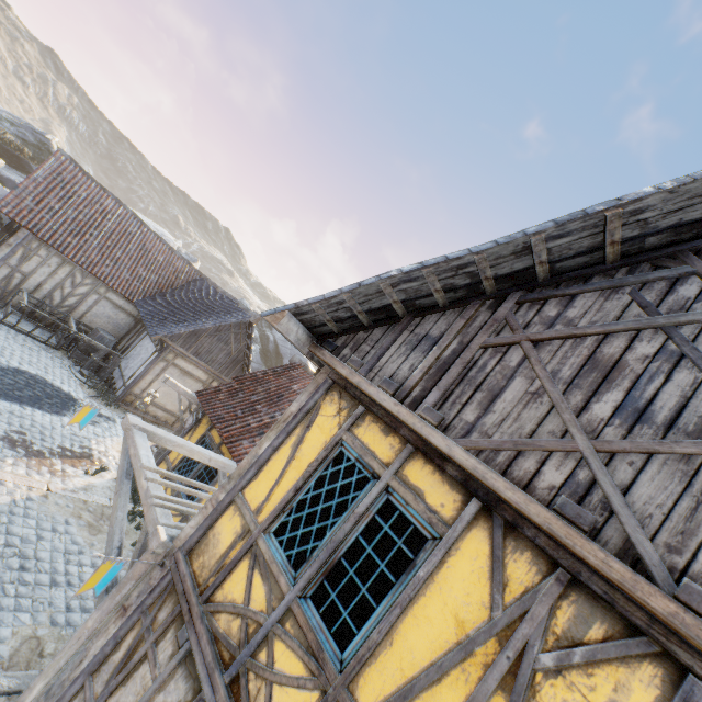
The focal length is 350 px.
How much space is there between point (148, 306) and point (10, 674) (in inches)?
521

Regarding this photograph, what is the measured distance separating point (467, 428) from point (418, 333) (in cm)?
125

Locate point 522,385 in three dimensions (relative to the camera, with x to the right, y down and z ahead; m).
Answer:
(1.49, 0.30, 3.06)

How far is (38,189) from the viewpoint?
13.7m

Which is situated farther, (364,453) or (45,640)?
(45,640)

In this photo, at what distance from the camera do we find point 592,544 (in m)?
2.24

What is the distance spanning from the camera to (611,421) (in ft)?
8.50

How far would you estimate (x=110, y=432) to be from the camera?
11523mm

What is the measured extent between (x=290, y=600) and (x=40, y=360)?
13684 millimetres

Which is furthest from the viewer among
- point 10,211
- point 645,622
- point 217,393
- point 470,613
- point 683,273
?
point 10,211

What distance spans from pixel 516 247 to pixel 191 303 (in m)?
15.7

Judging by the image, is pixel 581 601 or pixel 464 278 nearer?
pixel 581 601

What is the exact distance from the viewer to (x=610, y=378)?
9.01 ft

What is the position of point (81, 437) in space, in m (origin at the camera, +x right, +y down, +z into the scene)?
(-7.85, 2.51, 10.23)

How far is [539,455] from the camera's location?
2701 mm

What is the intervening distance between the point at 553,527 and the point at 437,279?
7.69 feet

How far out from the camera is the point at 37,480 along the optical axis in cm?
777

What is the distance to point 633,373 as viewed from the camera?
269cm

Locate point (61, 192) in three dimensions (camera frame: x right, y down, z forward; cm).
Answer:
(-1186, -651, 1441)

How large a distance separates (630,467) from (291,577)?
9.94 ft

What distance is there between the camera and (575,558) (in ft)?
8.00

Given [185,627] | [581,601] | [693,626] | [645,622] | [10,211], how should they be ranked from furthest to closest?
1. [10,211]
2. [185,627]
3. [581,601]
4. [645,622]
5. [693,626]

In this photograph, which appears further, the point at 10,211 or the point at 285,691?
the point at 10,211
